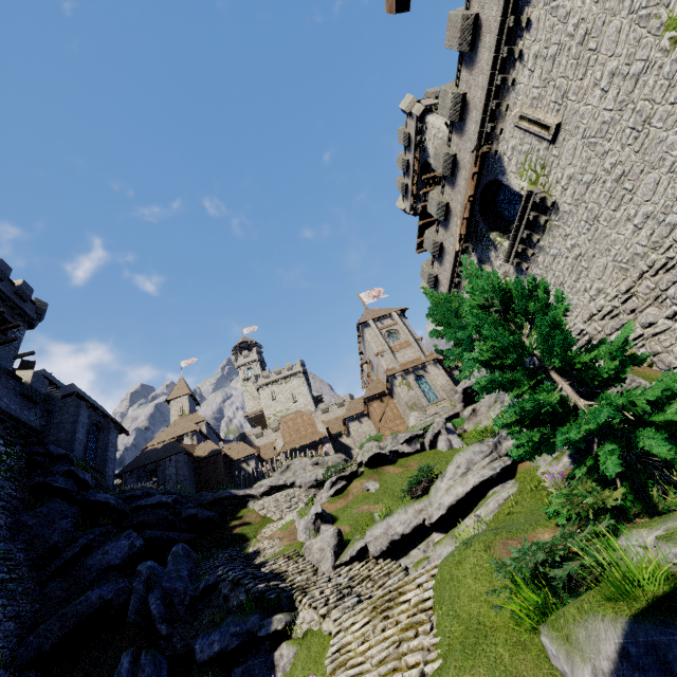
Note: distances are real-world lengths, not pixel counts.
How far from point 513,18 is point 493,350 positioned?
1473 cm

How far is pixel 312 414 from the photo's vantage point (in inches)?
2366

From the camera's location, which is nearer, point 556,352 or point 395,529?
point 556,352

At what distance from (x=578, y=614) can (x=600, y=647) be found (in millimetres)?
494

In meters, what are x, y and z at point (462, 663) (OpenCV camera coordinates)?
(2.21, 5.78, 6.01)

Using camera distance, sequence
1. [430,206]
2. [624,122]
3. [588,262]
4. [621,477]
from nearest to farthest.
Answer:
[621,477]
[624,122]
[588,262]
[430,206]

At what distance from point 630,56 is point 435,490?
16.3 metres

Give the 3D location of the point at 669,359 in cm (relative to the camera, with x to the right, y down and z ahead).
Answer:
(1167, 73, 1195)

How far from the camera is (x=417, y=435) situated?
84.4ft

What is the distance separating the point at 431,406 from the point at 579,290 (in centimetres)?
2275

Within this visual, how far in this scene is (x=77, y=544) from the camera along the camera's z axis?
19797 mm

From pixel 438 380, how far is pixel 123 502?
1211 inches

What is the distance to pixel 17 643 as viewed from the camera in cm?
1574

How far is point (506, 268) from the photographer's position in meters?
19.7

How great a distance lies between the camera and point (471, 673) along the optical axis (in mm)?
5766

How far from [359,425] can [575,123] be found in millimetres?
35324

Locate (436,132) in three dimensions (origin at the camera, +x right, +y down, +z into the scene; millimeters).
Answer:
(8853, -18614, 30625)

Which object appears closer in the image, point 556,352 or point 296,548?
point 556,352

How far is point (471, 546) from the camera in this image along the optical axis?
8.29m

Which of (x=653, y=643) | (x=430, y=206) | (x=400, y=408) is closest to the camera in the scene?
(x=653, y=643)

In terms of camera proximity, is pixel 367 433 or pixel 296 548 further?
pixel 367 433

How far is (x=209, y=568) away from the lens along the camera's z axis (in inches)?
715

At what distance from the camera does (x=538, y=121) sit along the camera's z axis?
47.9 ft
